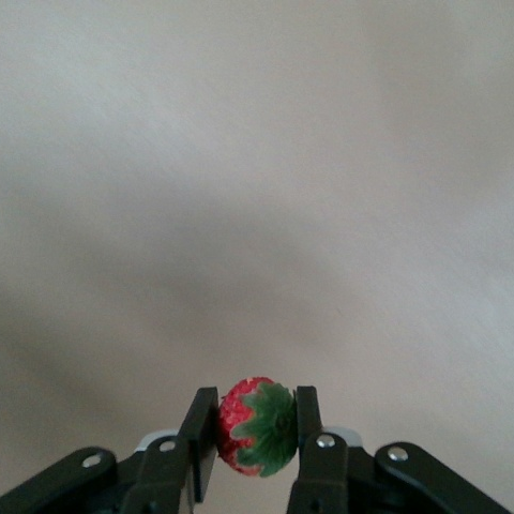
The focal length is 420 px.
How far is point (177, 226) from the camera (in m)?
0.332
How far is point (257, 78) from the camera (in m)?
0.323
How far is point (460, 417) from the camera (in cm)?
29.9
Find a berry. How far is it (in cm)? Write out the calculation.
Pixel: (257, 427)
Opposite edges: (258, 377), (258, 475)
Span in the image = 475 − 377 = 98 px
Actual span ≈ 3.3 cm
Depth = focal length × actual span ÷ span in the image = 420 × 3.3 ÷ 98 = 14.1 cm
